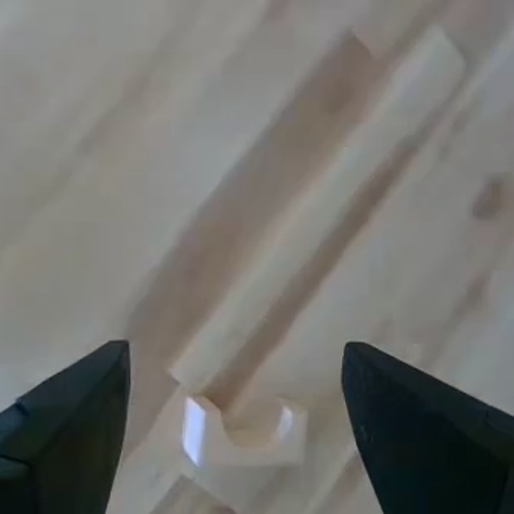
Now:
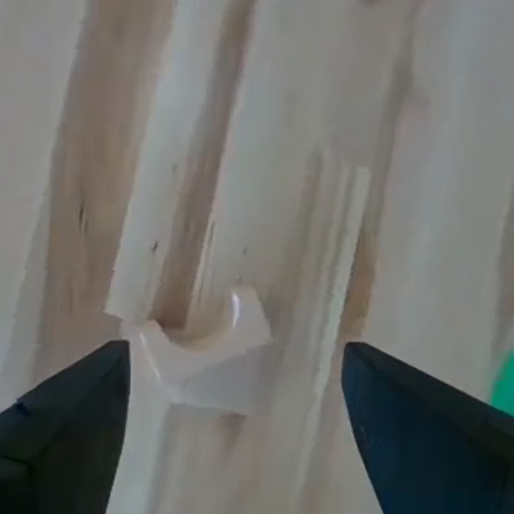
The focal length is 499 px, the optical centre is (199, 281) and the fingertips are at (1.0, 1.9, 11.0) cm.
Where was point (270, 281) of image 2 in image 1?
[311, 407]
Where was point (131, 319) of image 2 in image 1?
[187, 386]
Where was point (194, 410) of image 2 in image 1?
[202, 492]
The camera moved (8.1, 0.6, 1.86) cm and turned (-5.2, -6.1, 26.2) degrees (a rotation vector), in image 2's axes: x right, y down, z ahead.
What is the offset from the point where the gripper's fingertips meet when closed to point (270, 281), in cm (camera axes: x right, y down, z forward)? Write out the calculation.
Same point in image 1: (311, 407)
Lens distortion: small
Without the rotation = (311, 407) rotated by (5.2, 6.1, -26.2) degrees = (400, 289)
Parallax in x = 400 - 270 = 130 px
Pixels from centre = 400 - 199 = 201 px
Depth = (focal length * move right - pixels from centre * move ahead) / parallax = (499 * 8.1 - 201 * 1.86) / 130 = (4041.9 - 373.86) / 130 = 3668.04 / 130 = 28.2 cm
Right of the camera = (x - centre x) * depth / focal length = (270 - 199) * 28.2 / 499 = 4.0 cm
Down from the camera = (y - centre y) * depth / focal length = (281 - 281) * 28.2 / 499 = 0.0 cm
From the fingertips = (right, down, depth) - fingertips = (4.0, 0.0, 28.2) - (1.0, 1.9, 11.0) = (3.0, -1.9, 17.2) cm
Between the fingers? no
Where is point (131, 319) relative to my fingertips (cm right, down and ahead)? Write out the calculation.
Same point in image 1: (187, 386)
Lens distortion: small
Without the rotation = (187, 386) rotated by (5.2, 6.1, -26.2) degrees = (275, 324)
Parallax in x = 275 - 131 = 144 px
Pixels from centre = 275 - 199 = 76 px
Depth = (focal length * move right - pixels from centre * move ahead) / parallax = (499 * 8.1 - 76 * 1.86) / 144 = (4041.9 - 141.36) / 144 = 3900.54 / 144 = 27.1 cm
Right of the camera = (x - centre x) * depth / focal length = (131 - 199) * 27.1 / 499 = -3.7 cm
Down from the camera = (y - centre y) * depth / focal length = (319 - 281) * 27.1 / 499 = 2.1 cm
From the fingertips = (right, down, depth) - fingertips = (-3.7, 2.1, 27.1) - (1.0, 1.9, 11.0) = (-4.7, 0.2, 16.1) cm
Between the fingers? no
